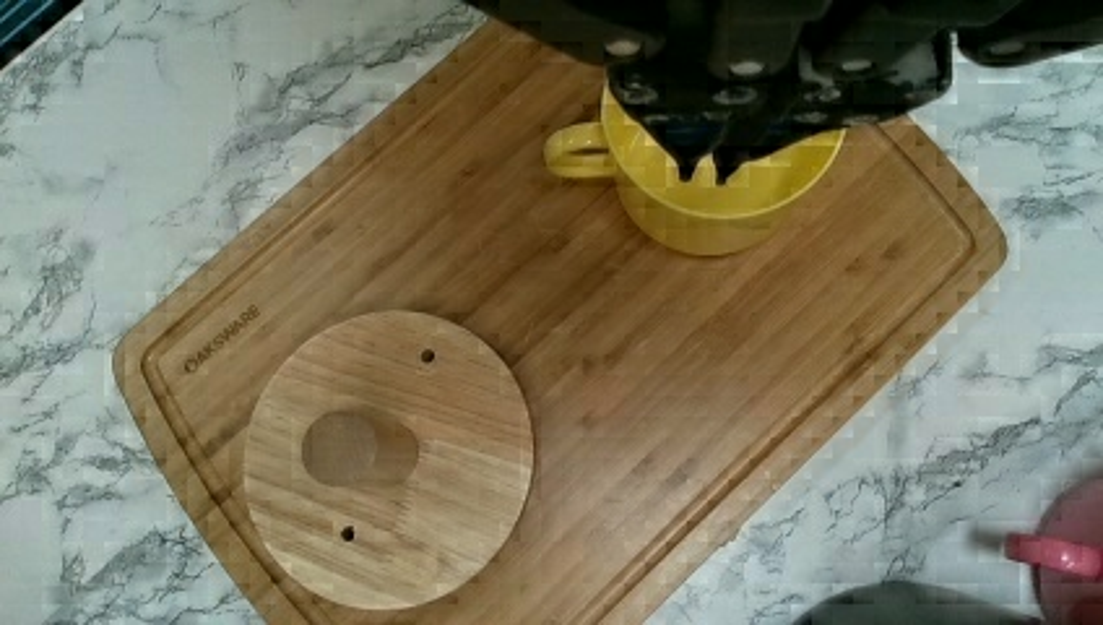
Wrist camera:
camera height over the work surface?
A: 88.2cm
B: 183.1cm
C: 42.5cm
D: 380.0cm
C

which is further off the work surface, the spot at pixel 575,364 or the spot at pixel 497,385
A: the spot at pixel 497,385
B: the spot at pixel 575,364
A

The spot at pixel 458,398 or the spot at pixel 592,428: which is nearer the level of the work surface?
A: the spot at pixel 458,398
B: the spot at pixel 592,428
B

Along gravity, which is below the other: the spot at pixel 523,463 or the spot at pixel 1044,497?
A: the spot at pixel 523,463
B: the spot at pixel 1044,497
B

